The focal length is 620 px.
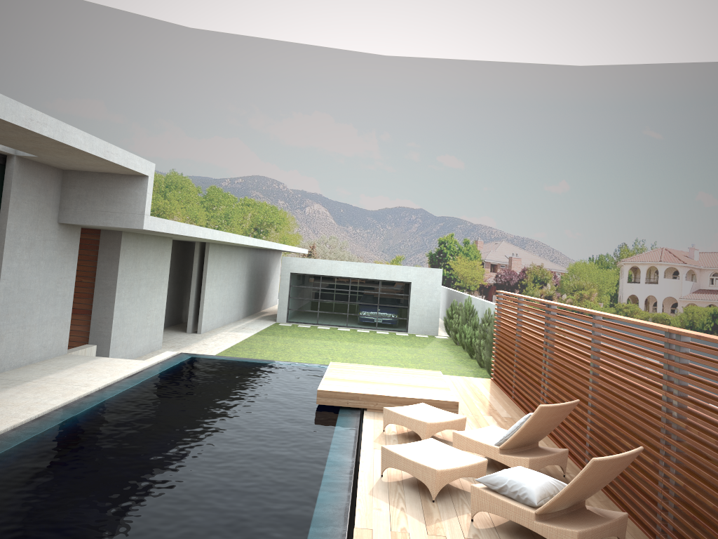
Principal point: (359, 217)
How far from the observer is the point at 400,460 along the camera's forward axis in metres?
5.89

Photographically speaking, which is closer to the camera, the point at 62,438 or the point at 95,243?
the point at 62,438

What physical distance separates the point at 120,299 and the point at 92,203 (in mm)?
3606

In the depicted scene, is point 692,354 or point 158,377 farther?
point 158,377

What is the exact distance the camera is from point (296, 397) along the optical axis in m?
9.27

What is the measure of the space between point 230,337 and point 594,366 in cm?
1477

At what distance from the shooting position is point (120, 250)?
13.3 m

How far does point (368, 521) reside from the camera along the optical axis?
5.00 metres

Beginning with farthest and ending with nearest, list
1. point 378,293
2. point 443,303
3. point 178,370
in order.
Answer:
point 443,303 > point 378,293 > point 178,370

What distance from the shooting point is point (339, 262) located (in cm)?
2619

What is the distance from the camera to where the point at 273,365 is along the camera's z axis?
11.9 meters

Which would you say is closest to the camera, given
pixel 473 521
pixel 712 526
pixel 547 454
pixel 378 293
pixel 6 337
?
pixel 712 526

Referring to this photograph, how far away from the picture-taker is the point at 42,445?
6.25 meters

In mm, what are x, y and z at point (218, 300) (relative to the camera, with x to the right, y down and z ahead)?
(-5009, 2940, 22077)

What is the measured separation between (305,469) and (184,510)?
4.81ft

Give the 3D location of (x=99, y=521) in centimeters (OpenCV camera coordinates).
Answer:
(-194, 228, 465)

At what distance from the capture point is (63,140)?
7744 millimetres

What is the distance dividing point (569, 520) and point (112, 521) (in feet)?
11.4

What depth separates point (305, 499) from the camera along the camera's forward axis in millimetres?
5385

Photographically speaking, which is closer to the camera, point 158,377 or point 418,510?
point 418,510

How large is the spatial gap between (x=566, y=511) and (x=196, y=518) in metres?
2.92

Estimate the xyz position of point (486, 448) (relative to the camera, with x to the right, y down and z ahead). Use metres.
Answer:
(1.34, 2.42, 6.50)

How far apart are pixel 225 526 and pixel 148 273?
36.8ft
